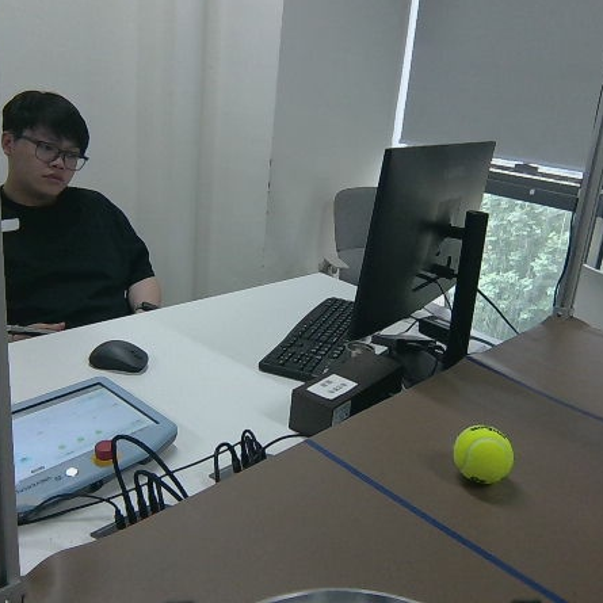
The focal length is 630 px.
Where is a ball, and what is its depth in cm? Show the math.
Location: (484, 457)
Edges: (453, 453), (512, 453)
Size in pixels = 512 - 453 = 59 px
Physical size ≈ 6.8 cm
Depth = focal length · physical size / size in pixels = 630 · 6.8 / 59 = 72.6 cm
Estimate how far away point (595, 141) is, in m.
1.24
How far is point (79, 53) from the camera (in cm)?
224.6
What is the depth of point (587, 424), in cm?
91.0
